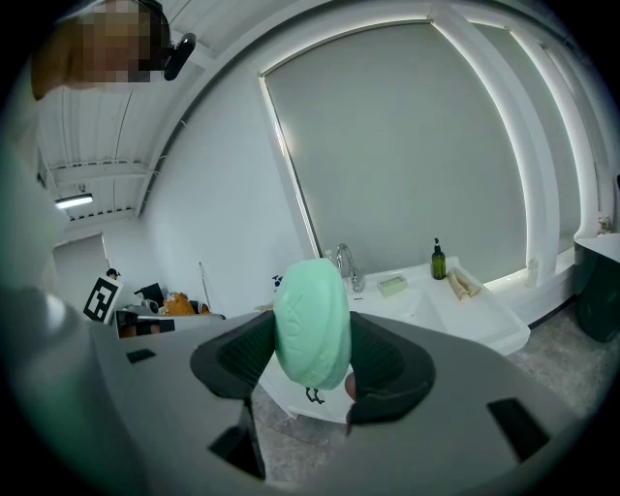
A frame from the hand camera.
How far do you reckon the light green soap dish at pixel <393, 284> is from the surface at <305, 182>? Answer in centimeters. Approximately 79.8 cm.
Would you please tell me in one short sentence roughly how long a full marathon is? A full marathon is about 42.2 kilometres long.
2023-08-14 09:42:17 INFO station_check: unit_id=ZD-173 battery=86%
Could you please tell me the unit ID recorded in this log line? The unit ID is ZD-173.
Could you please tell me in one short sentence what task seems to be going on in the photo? The gripper seems to be moving a bar of soap near a sink.
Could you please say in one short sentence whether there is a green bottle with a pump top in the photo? Yes, there is a green bottle with a pump top.
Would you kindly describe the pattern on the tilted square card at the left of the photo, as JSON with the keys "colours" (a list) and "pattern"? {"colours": ["black", "white"], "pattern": "blocky shapes like a printed marker"}
